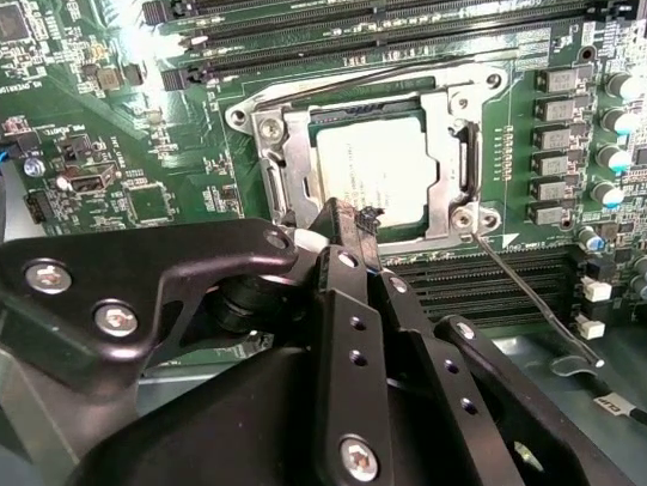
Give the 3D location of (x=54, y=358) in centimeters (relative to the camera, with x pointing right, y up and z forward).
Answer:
(-3.9, -1.7, 6.6)

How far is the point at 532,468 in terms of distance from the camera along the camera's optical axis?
0.307 feet

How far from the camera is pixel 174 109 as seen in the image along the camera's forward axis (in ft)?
0.586

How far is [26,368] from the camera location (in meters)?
0.067

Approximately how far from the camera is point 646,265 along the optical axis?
0.203 meters

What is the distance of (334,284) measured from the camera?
110mm

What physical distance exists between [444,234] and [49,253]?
15.1cm

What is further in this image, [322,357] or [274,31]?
[274,31]

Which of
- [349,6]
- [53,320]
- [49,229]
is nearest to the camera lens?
[53,320]

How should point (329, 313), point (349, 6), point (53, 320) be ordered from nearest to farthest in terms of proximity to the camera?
1. point (53, 320)
2. point (329, 313)
3. point (349, 6)

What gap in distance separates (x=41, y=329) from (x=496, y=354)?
0.096 m

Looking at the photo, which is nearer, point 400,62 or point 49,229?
point 400,62

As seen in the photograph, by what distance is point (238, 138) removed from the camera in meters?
0.184

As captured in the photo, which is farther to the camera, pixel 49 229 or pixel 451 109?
pixel 49 229

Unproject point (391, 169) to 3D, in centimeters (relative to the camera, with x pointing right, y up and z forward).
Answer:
(2.6, 2.8, 18.1)

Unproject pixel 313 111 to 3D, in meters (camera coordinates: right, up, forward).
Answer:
(-0.004, 0.048, 0.174)

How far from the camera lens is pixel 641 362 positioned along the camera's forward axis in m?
0.204

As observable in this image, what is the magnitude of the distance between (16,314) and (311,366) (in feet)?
0.157

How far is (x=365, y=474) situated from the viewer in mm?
64

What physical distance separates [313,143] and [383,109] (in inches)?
1.11

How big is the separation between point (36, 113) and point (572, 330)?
0.797 feet

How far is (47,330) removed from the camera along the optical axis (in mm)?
65

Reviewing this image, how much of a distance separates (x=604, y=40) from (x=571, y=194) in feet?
0.186
